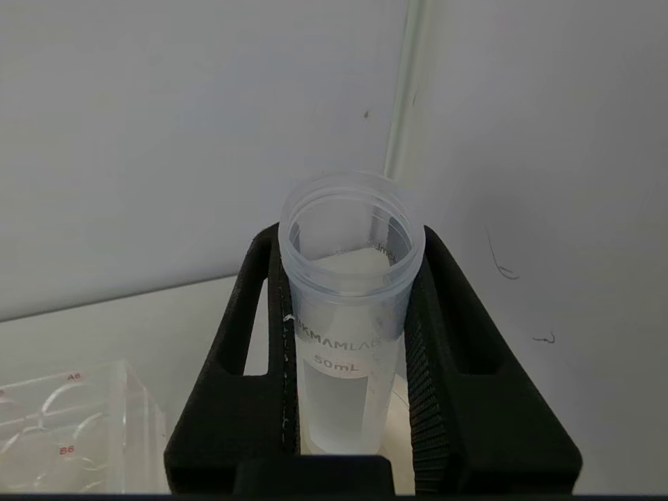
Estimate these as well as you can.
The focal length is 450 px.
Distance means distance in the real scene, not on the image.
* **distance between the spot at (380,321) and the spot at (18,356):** 28.8 cm
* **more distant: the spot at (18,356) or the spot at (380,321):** the spot at (18,356)
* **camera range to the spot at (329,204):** 15.6 cm
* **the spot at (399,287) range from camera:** 13.1 cm
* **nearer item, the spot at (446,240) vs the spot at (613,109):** the spot at (613,109)
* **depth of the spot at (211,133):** 26.5 cm
